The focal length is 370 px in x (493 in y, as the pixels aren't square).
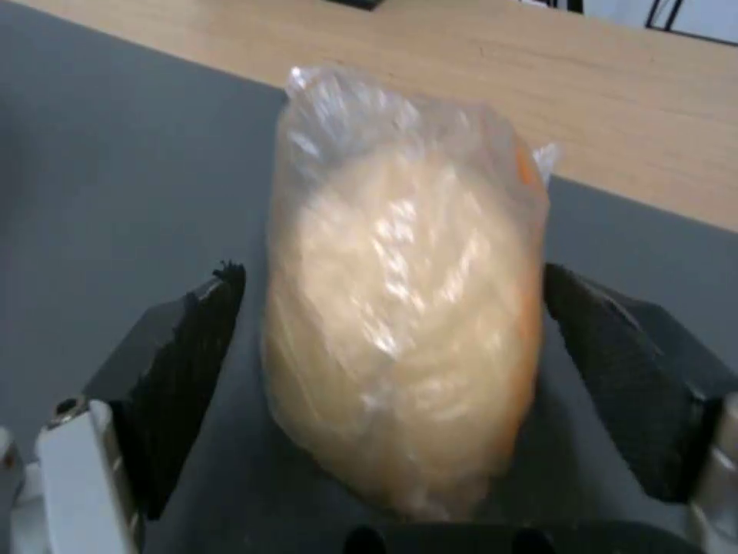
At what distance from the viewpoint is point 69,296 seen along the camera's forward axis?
127mm

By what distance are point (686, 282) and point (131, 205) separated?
0.742 feet

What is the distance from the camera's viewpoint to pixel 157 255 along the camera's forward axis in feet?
0.46

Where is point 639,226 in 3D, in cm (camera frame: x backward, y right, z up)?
(-16.7, 11.9, 1.7)

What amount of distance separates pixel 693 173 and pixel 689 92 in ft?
0.31

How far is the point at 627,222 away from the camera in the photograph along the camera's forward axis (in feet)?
0.55

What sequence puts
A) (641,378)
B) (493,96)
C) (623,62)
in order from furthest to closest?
(623,62) → (493,96) → (641,378)

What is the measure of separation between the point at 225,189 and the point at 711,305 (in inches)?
7.79

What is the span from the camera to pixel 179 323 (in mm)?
90

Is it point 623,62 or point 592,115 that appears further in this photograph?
point 623,62

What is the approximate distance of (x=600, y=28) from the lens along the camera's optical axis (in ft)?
1.08

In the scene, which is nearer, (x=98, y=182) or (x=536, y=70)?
(x=98, y=182)

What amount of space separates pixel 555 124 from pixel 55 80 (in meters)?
0.28

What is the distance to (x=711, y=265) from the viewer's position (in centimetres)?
15.5

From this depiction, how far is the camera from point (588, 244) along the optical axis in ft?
0.52

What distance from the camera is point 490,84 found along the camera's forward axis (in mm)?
245

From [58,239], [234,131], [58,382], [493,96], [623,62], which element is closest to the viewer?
[58,382]

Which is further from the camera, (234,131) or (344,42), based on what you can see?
(344,42)

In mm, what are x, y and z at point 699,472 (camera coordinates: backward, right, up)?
(-74, 65, -29)

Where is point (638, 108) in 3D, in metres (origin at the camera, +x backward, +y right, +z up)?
(-0.237, 0.169, 0.079)

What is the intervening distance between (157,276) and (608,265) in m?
0.17

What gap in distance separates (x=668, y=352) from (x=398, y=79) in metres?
0.20

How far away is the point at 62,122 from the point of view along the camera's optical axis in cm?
18.6
